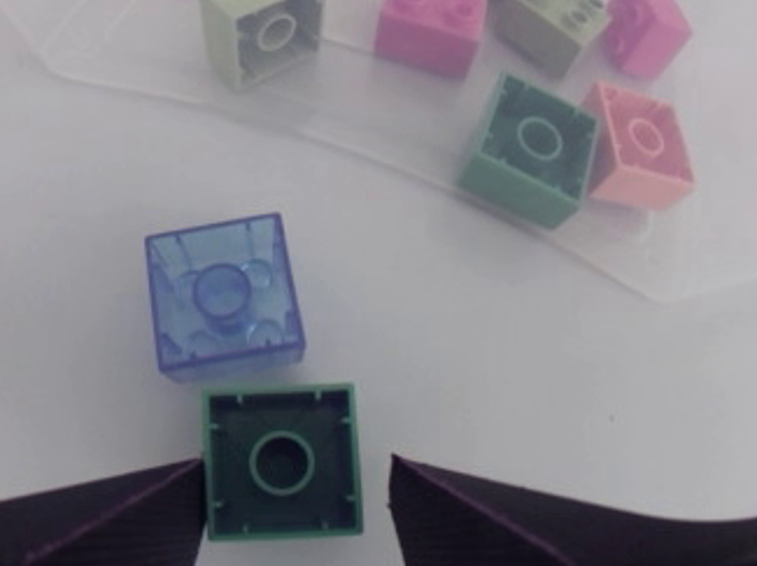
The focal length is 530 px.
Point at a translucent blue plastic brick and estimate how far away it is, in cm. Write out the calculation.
Pixel: (227, 315)
Edge pixels: (210, 226), (235, 373)
Size in the image = √((235 − 210)² + (373 − 226)²) = 149 px
True size ≈ 3.3 cm
Depth = focal length × true size ÷ size in the image = 530 × 3.3 ÷ 149 = 11.7 cm
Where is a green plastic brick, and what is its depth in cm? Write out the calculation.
Pixel: (278, 432)
Edge pixels: (278, 390), (285, 537)
Size in the image = √((285 − 278)² + (537 − 390)²) = 147 px
True size ≈ 3.5 cm
Depth = focal length × true size ÷ size in the image = 530 × 3.5 ÷ 147 = 12.6 cm
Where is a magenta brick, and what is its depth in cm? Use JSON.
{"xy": [434, 8], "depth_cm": 13.7}
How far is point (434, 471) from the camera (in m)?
0.105
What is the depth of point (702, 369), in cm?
13.6
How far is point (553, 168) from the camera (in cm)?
12.4
